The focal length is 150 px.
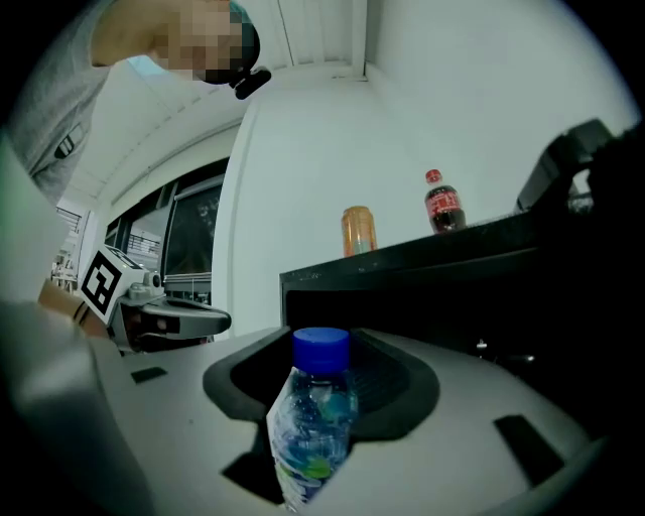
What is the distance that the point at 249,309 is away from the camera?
0.572m

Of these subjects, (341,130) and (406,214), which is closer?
(406,214)

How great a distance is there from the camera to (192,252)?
980 mm

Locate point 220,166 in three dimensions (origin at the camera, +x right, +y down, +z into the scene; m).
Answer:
(-0.895, -0.756, 1.065)

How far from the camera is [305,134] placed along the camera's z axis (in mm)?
735

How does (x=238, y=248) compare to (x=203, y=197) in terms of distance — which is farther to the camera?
(x=203, y=197)

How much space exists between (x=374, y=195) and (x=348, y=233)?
44.2cm

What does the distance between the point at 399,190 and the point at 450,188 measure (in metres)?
0.462

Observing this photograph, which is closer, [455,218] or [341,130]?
[455,218]

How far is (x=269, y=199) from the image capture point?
0.666 meters

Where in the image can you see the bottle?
[314,424]

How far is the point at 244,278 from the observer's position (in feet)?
1.974

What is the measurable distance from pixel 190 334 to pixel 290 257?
0.482 meters

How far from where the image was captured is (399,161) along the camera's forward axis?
63.5 centimetres

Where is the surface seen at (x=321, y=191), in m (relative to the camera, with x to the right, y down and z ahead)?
(-0.004, -0.272, 0.641)

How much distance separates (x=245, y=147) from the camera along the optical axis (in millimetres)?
754

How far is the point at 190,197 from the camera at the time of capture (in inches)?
42.70

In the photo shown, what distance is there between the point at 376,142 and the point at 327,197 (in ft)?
1.432
